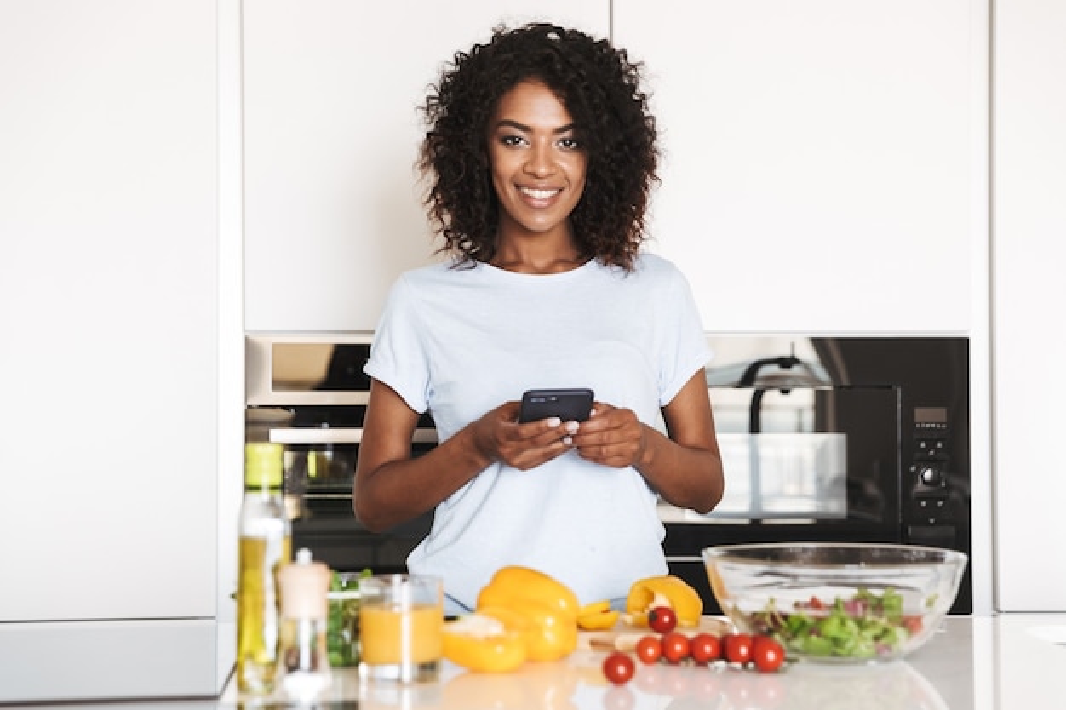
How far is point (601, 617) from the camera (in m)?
1.630
